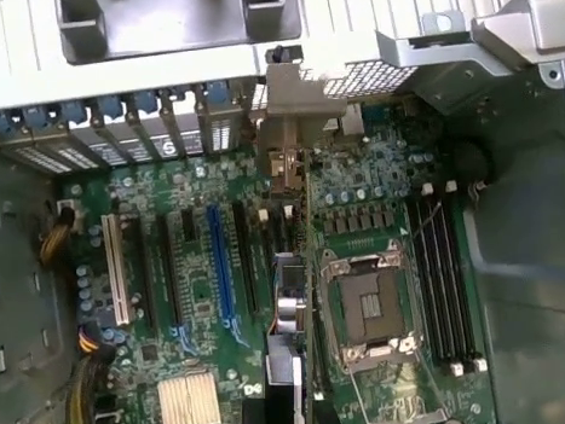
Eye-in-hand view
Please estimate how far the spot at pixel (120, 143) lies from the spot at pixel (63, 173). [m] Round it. Roughly 0.09 m in a straight line.
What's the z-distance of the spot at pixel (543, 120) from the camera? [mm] The spot at pixel (543, 120) sits about 292 mm away.
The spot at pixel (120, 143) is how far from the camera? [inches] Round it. Maybe 12 in.
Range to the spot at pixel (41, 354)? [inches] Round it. The depth is 12 in.
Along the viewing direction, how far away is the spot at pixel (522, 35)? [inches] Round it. Roughly 11 in.
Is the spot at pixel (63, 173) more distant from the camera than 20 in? No.
